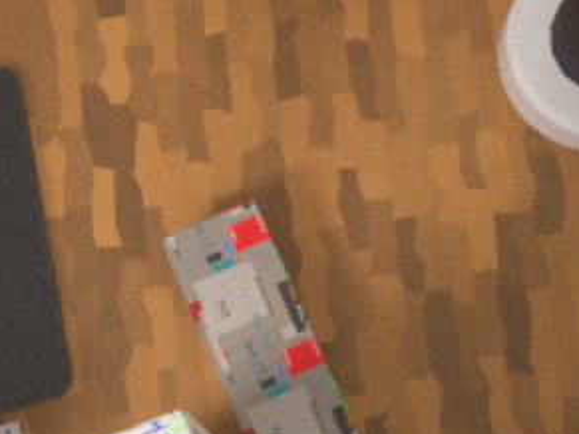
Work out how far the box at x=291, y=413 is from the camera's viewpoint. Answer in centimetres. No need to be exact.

68 centimeters

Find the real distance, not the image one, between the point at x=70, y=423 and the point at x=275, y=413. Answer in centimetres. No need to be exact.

10 centimeters

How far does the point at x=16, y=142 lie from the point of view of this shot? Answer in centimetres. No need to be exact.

73 centimeters

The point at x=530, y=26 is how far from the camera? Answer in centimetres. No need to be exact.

72 centimeters

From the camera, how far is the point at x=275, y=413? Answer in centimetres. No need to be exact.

68 centimeters

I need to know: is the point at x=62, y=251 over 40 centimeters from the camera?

yes

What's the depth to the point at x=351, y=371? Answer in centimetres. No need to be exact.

72 centimeters

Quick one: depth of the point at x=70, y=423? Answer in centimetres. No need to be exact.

72 centimeters

